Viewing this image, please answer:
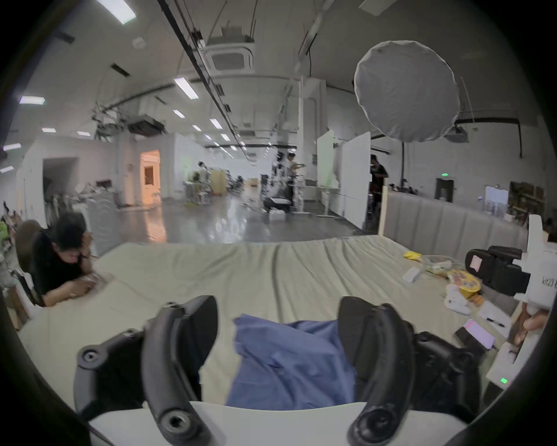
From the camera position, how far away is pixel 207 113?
567.7 centimetres

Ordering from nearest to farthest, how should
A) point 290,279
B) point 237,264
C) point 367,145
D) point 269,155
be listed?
point 290,279, point 237,264, point 367,145, point 269,155

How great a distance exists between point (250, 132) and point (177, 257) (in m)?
7.434

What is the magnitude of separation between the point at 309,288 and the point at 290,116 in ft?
24.126

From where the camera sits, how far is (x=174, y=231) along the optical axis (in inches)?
110.61

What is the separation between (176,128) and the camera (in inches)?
223.00

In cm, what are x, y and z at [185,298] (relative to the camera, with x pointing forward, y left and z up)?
(47.4, 31.9, -25.5)

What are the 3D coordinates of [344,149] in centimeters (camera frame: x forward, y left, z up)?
(330.7, -148.4, 168.0)

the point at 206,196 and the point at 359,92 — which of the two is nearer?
the point at 359,92

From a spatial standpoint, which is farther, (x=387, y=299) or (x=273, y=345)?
(x=387, y=299)

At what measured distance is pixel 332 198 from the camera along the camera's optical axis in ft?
13.809

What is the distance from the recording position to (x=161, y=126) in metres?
4.925

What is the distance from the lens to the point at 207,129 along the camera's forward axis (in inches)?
250.53

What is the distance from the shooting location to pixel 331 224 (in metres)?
3.299

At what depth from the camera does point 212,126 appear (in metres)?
6.268

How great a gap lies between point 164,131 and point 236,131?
327.7cm

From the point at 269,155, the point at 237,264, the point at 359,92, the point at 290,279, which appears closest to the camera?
the point at 290,279

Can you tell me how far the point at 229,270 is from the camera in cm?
68.0

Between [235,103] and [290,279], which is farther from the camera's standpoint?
[235,103]

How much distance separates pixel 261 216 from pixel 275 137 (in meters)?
4.641

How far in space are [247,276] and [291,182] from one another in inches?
149.42

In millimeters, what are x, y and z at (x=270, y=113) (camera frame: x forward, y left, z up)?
(6241, 373, 4877)

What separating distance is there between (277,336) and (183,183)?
7.068 metres
